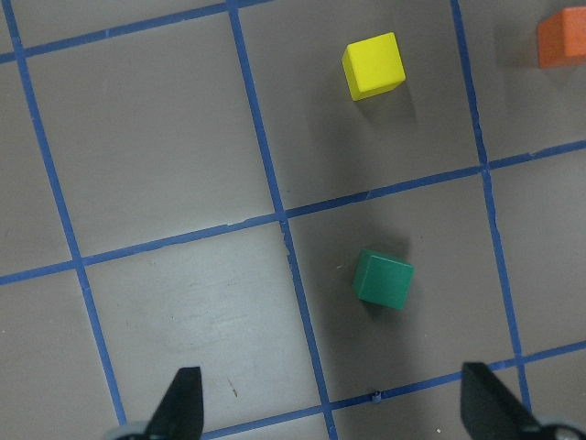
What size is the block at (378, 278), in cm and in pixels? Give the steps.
Actual size ≈ 5.8 cm
Edge pixels: (356, 272), (408, 286)
Size in pixels = sqrt((408 - 356)^2 + (286 - 272)^2) = 54 px
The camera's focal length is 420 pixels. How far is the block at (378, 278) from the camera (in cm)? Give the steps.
Distance from the camera = focal length * actual size / size in pixels = 420 * 5.8 / 54 = 45.1 cm
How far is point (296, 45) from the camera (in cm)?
47.4
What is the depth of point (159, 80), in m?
0.472
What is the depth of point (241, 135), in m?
0.480
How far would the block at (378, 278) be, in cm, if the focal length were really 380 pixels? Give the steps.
Distance from the camera = focal length * actual size / size in pixels = 380 * 5.8 / 54 = 40.8 cm
